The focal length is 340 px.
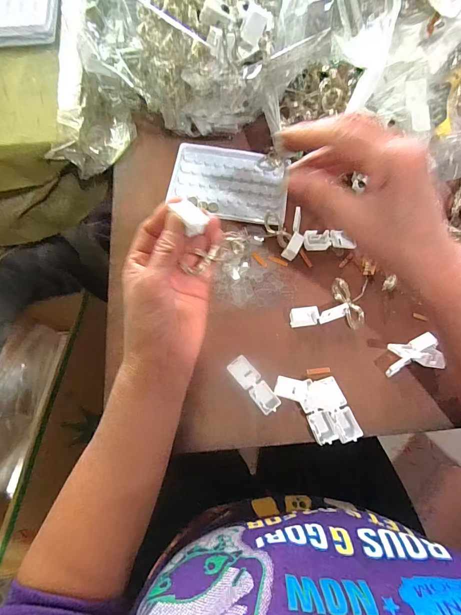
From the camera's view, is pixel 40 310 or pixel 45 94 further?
pixel 40 310

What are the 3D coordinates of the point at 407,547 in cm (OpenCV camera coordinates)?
(12.3, 16.6, 23.4)

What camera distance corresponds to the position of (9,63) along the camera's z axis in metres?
0.407

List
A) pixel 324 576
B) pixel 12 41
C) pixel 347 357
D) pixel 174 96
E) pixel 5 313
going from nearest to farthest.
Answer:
pixel 324 576 → pixel 347 357 → pixel 174 96 → pixel 12 41 → pixel 5 313

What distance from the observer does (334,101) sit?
0.346m

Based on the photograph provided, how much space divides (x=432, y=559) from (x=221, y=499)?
0.301 metres

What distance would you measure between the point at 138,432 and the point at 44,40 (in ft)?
1.566

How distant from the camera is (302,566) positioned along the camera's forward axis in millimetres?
213

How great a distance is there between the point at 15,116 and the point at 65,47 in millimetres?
120

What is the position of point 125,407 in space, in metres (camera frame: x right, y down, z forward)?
(-0.077, 0.074, 0.249)

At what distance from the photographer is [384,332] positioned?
329 mm

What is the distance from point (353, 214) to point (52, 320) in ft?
2.584

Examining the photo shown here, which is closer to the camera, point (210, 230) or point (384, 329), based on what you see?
point (210, 230)

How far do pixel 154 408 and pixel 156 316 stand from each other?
0.232 ft

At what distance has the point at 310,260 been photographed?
1.166ft

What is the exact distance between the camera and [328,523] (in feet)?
0.818

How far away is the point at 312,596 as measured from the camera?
19.5 cm

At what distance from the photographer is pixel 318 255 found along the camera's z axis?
1.170 feet

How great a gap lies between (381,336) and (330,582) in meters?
0.204

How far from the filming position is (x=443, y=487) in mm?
867

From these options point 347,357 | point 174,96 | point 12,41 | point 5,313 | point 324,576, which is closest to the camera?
point 324,576

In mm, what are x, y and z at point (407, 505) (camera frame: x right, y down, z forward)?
(245, 274, 468)
